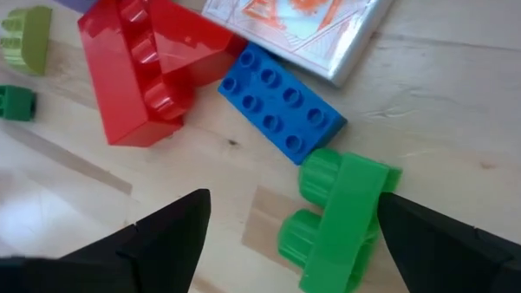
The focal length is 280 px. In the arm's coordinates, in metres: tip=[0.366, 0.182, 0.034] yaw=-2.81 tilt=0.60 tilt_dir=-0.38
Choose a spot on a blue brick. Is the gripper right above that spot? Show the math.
Blue brick: pixel (281, 100)
Spot straight below the gripper: (312, 196)
Error right in the picture ≈ -0.017 m
Error up in the picture ≈ 0.045 m
Picture right, in the arm's axes = (cos(yaw), sin(yaw)) = (cos(-2.81), sin(-2.81)) = (-0.946, -0.326)
Picture up, in the arm's axes = (-sin(yaw), cos(yaw)) = (0.326, -0.946)
Move = error right · picture right + error up · picture up = -0.017 · (-0.946, -0.326) + 0.045 · (0.326, -0.946) = (0.031, -0.037) m
Target = tip + move = (0.366, 0.182) + (0.031, -0.037) = (0.397, 0.145) m
Length of the move = √(0.031² + (-0.037)²) = 0.048 m
Lined up (within 0.02 m)? 0.048 ≥ 0.02, so no
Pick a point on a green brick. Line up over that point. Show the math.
Green brick: pixel (341, 224)
Spot straight below the gripper: (312, 196)
Error right in the picture ≈ 0.014 m
Error up in the picture ≈ -0.010 m
Picture right, in the arm's axes = (cos(yaw), sin(yaw)) = (cos(-2.81), sin(-2.81)) = (-0.946, -0.326)
Picture up, in the arm's axes = (-sin(yaw), cos(yaw)) = (0.326, -0.946)
Move = error right · picture right + error up · picture up = 0.014 · (-0.946, -0.326) + (-0.010) · (0.326, -0.946) = (-0.017, 0.005) m
Target = tip + move = (0.366, 0.182) + (-0.017, 0.005) = (0.349, 0.187) m
Length of the move = √((-0.017)² + 0.005²) = 0.018 m
Lined up already (within 0.02 m)? 0.018 < 0.02, so yes
